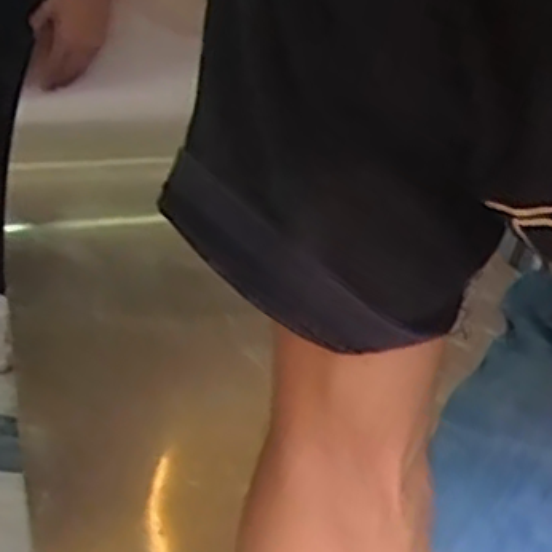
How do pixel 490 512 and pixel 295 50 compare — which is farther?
pixel 490 512

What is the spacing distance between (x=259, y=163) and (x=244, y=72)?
1.09 inches

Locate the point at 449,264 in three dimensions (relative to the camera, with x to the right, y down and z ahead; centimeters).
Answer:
(5.0, -0.3, 28.0)

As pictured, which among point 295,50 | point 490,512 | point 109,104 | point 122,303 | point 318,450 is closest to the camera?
point 295,50

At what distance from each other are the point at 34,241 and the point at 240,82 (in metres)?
1.200

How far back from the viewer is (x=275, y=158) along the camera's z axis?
281 mm

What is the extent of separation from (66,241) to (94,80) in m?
0.327

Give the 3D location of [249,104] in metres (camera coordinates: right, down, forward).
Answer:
(-0.008, -0.051, 0.288)

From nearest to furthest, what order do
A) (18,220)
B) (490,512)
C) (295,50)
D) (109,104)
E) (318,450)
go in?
(295,50), (318,450), (490,512), (18,220), (109,104)

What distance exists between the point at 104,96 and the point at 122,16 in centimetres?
14.7

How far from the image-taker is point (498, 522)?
422mm

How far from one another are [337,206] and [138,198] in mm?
1283

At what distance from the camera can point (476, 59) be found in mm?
243

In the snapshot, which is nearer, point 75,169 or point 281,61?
point 281,61

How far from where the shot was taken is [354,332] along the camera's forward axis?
284 mm

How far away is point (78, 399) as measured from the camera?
3.534 ft

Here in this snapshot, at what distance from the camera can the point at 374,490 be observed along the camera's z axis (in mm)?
333

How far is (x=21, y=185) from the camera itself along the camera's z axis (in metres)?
1.499

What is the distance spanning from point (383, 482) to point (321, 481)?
0.022 meters

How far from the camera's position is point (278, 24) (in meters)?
0.269

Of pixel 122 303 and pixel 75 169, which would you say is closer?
pixel 122 303

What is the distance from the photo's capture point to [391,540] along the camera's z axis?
0.330m

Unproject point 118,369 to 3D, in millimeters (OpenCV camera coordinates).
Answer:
(-194, 115, 1153)
